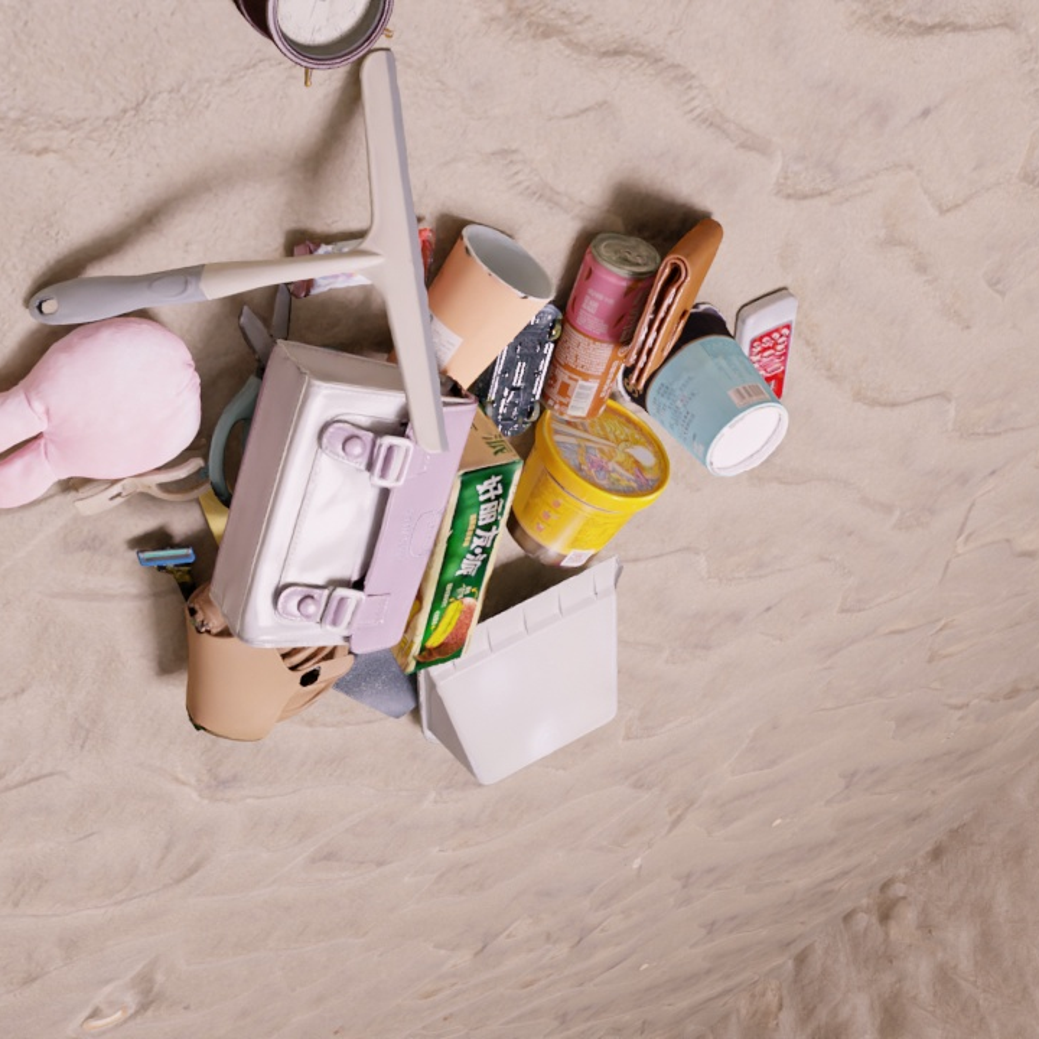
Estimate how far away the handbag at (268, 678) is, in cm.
108.3
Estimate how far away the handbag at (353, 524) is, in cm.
92.1
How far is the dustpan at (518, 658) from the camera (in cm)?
134.7
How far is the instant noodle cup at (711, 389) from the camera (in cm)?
111.2
